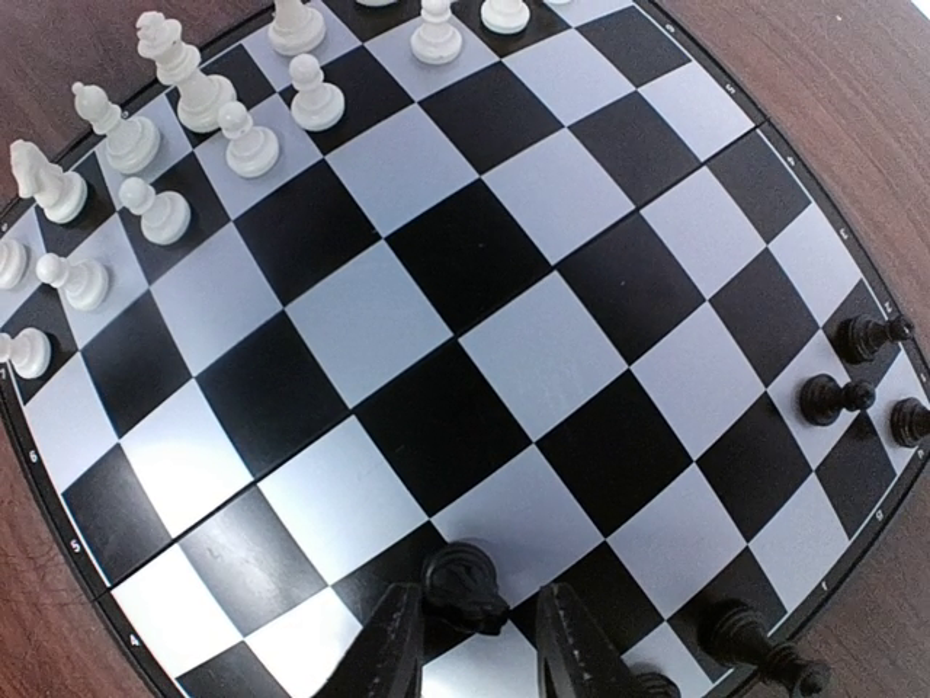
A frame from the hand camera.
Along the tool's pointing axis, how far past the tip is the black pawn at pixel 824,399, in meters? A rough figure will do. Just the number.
0.04
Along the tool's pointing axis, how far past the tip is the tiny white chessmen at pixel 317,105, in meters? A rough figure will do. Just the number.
0.08
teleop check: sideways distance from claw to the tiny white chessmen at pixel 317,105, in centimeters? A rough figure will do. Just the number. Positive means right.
-5
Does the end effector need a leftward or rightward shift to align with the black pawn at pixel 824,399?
right
